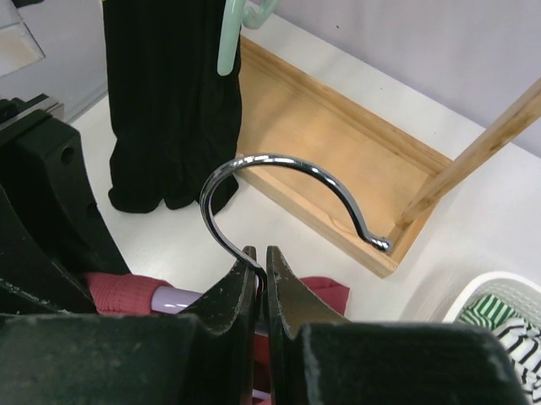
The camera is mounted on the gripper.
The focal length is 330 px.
1. Depth-wise, which is further back, the spot at pixel <107, 56> or the spot at pixel <284, 73>?
the spot at pixel <284, 73>
2. Any idea how far the spot at pixel <107, 56> is from the spot at pixel <344, 111>, in inches? A rough figure will do.
16in
3. Using depth, how far is the spot at pixel <290, 87> from the spot at pixel <284, 73>, in inches? A rough figure will do.
1in
4. Give the depth of the spot at pixel <344, 111> relative to the camera. Use inches. A rough figure will do.
25in
5. The spot at pixel <359, 112> — depth, in inches? A rough figure will do.
24in
6. Looking at this photo, what's the depth of the spot at pixel <290, 87>, in inches? A rough figure will do.
27in
